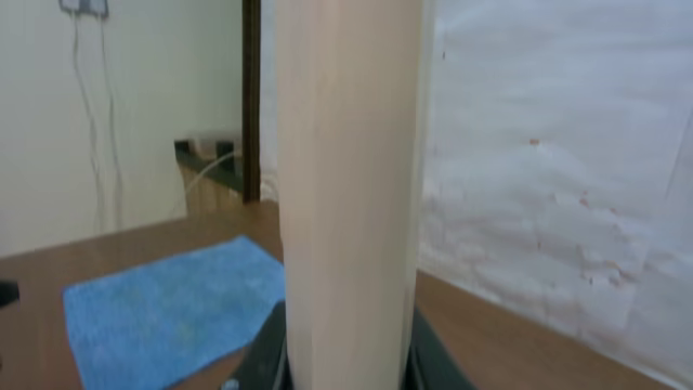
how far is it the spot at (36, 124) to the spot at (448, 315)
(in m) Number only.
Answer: 1.551
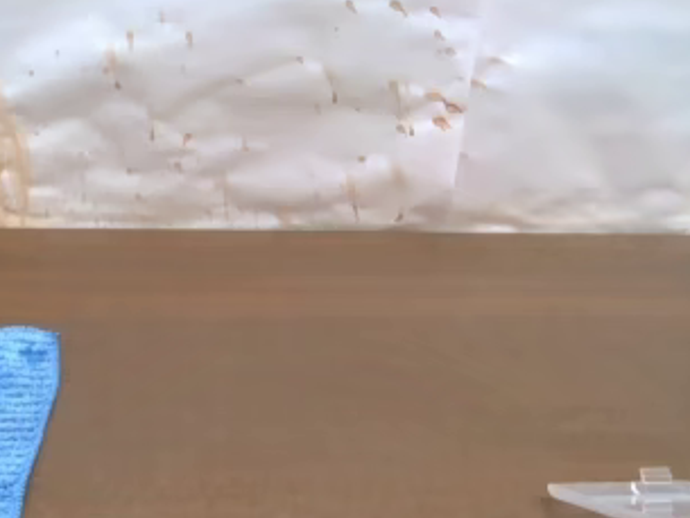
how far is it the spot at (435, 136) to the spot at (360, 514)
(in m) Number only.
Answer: 0.375
